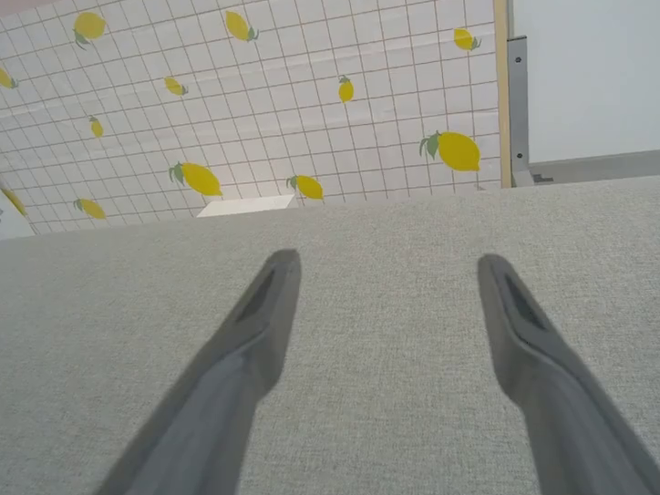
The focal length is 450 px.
### Tell me which of the spot at <555, 252> and the spot at <37, 315> is more distant from the lens.
the spot at <37, 315>

### Give me the range from the camera to the spot at <652, 198>.
33.5 centimeters

### How much distance separates the camera from the spot at <455, 329>?
25.9 centimeters

### For the spot at <633, 335> and the spot at <583, 392>, which is farther from the camera?
the spot at <633, 335>

### Depth to the spot at <12, 67>, please.
103.2 centimeters

### Give me the direct distance from the spot at <652, 198> to the spot at <555, 252>.
11.7 centimeters

